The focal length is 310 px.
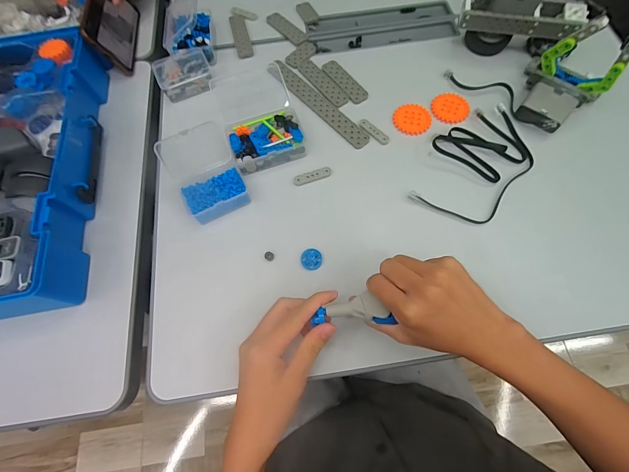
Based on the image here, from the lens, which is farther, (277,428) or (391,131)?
(391,131)

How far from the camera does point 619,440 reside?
24.9cm

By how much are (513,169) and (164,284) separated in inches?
17.39

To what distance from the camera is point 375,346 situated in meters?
0.321

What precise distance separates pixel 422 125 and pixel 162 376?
1.412 feet

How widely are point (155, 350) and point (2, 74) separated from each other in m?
0.407

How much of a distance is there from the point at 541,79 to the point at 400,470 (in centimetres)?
51.7

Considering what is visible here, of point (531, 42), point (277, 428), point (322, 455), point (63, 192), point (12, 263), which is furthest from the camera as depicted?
point (531, 42)

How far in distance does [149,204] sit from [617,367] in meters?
1.204

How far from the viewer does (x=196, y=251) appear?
0.368 meters

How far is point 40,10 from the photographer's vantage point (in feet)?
1.495

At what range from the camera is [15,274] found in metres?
0.291

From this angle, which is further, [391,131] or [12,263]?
[391,131]

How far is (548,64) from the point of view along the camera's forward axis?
395 millimetres

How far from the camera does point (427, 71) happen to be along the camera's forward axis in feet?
1.488

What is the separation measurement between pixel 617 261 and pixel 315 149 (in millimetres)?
571

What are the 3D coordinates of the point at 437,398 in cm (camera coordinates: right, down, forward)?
(15.9, 20.9, 39.8)

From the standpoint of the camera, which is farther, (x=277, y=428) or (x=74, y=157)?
(x=74, y=157)

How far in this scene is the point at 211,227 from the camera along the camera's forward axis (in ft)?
1.245

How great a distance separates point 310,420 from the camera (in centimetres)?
41.6

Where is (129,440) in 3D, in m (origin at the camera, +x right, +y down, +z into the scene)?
(-0.486, 0.537, 0.813)

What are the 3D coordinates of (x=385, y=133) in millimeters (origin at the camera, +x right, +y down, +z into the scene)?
(95, -137, 415)

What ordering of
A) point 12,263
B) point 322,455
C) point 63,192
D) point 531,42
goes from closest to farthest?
point 12,263 < point 63,192 < point 322,455 < point 531,42
